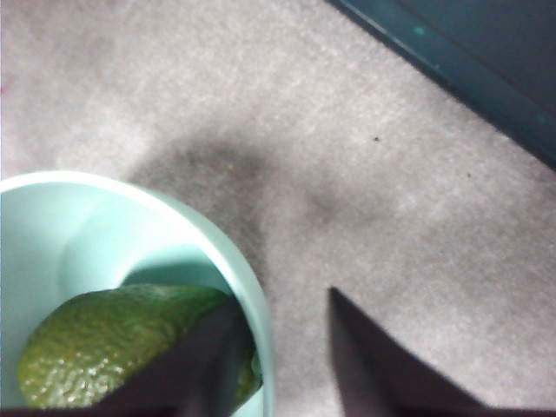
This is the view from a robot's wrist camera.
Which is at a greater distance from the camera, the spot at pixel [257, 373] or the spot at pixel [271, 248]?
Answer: The spot at pixel [271, 248]
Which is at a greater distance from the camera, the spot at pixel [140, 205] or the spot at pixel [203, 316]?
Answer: The spot at pixel [140, 205]
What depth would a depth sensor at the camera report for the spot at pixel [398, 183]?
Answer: Approx. 143 mm
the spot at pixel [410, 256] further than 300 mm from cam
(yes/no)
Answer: No
